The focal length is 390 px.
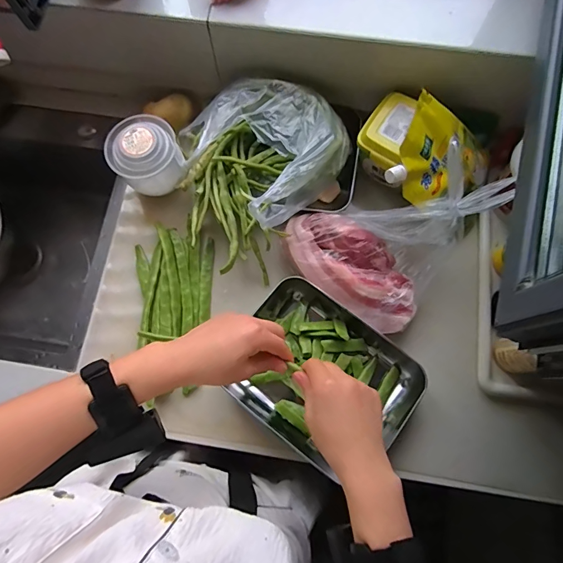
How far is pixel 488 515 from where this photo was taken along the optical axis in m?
1.14

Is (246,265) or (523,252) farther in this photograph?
(246,265)

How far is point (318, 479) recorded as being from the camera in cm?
60.8

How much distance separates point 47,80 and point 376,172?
616 mm

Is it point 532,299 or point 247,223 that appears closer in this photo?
point 532,299

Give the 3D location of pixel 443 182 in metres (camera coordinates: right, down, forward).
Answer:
(0.237, -0.145, 0.576)

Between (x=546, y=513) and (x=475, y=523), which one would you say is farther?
(x=475, y=523)

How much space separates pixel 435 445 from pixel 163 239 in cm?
51.9

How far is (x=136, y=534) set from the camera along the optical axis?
275 millimetres

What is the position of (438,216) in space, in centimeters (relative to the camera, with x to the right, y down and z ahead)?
(22.1, -9.1, 55.3)

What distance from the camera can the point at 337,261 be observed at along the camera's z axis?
57.8cm

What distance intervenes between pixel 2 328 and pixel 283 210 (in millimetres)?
670

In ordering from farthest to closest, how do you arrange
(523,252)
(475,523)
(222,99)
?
(475,523) → (222,99) → (523,252)

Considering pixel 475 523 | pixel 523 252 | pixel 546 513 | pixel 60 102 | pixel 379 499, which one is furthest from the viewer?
pixel 475 523

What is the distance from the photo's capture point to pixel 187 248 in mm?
628

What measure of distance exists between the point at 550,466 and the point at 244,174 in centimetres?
59.5

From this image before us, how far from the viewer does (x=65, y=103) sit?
74.6 centimetres

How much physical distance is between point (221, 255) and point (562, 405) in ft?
1.79

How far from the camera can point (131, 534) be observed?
27.5 cm

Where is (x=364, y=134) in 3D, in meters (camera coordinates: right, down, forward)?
(0.124, -0.220, 0.587)

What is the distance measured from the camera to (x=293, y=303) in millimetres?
620

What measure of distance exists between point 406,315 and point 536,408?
0.23 m

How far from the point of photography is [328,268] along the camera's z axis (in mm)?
579
